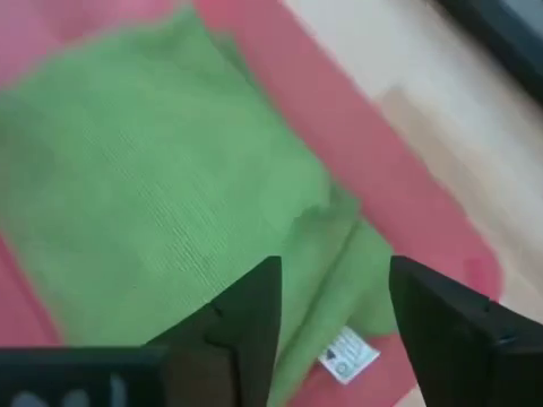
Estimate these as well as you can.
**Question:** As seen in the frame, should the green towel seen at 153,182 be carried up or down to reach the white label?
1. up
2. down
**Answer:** 2. down

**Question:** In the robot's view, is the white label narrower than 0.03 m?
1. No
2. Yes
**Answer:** 2. Yes

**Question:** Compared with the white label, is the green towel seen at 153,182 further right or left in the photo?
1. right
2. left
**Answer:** 2. left

